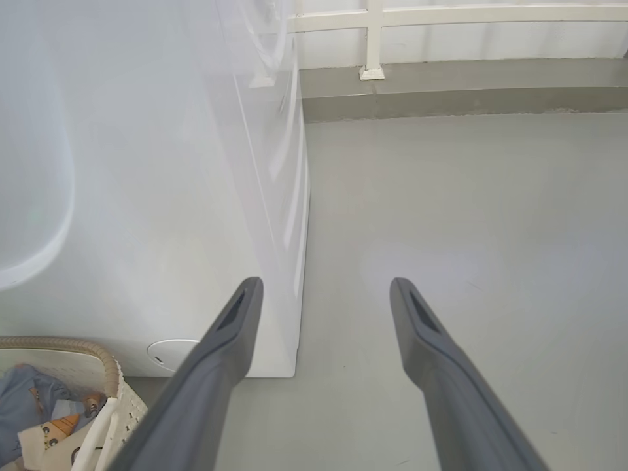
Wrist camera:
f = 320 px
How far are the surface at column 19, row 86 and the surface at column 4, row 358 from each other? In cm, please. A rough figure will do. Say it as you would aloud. thirty-five centimetres
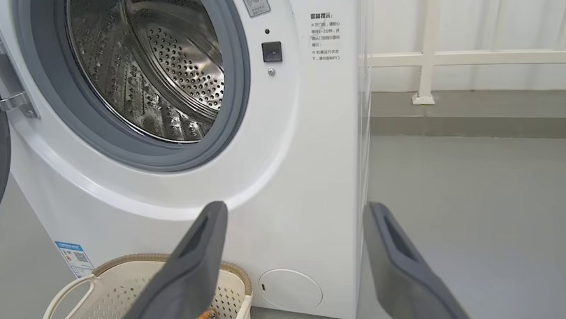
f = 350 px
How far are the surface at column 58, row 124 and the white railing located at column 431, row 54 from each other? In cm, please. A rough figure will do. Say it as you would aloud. ninety-eight centimetres
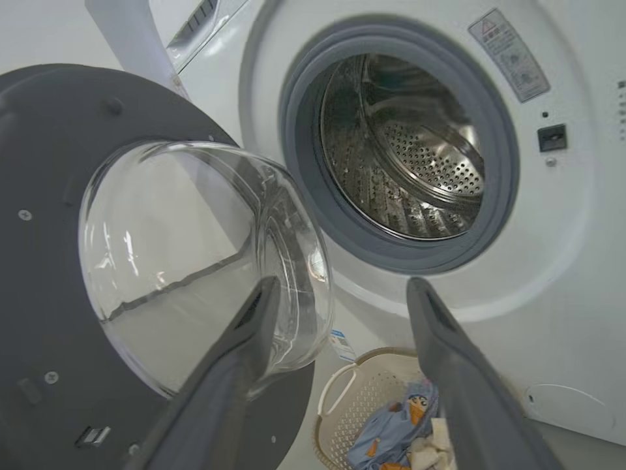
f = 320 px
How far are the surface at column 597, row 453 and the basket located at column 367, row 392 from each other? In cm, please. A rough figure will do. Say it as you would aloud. thirty-four centimetres
